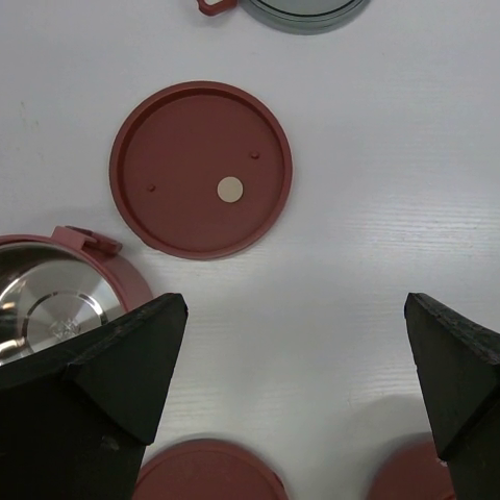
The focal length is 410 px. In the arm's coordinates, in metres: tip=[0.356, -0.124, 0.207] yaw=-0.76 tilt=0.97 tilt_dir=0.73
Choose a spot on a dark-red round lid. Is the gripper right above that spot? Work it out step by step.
Dark-red round lid: at (413, 474)
Going straight down, the gripper lands at: (279, 292)
Offset right in the picture: about 0.096 m
Offset up in the picture: about -0.135 m
Picture right, in the arm's axes = (cos(yaw), sin(yaw)) = (cos(-0.76), sin(-0.76)) = (0.725, -0.689)
Picture up, in the arm's axes = (-sin(yaw), cos(yaw)) = (0.689, 0.725)
Move = offset right * picture right + offset up * picture up = 0.096 * (0.725, -0.689) + (-0.135) * (0.689, 0.725) = (-0.023, -0.164) m
Target = tip + move = (0.356, -0.124) + (-0.023, -0.164) = (0.333, -0.288) m
Length of the move = sqrt((-0.023)^2 + (-0.164)^2) = 0.166 m
Lined up (within 0.02 m)? 0.166 >= 0.02, so no
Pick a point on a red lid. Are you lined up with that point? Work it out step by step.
Red lid: at (201, 169)
Going straight down, the gripper lands at: (279, 292)
Offset right in the picture: about -0.064 m
Offset up in the picture: about 0.102 m
Picture right, in the arm's axes = (cos(yaw), sin(yaw)) = (cos(-0.76), sin(-0.76)) = (0.725, -0.689)
Picture up, in the arm's axes = (-sin(yaw), cos(yaw)) = (0.689, 0.725)
Move = offset right * picture right + offset up * picture up = -0.064 * (0.725, -0.689) + 0.102 * (0.689, 0.725) = (0.024, 0.118) m
Target = tip + move = (0.356, -0.124) + (0.024, 0.118) = (0.380, -0.006) m
Length of the move = sqrt(0.024^2 + 0.118^2) = 0.120 m
Lined up (within 0.02 m)? 0.120 >= 0.02, so no
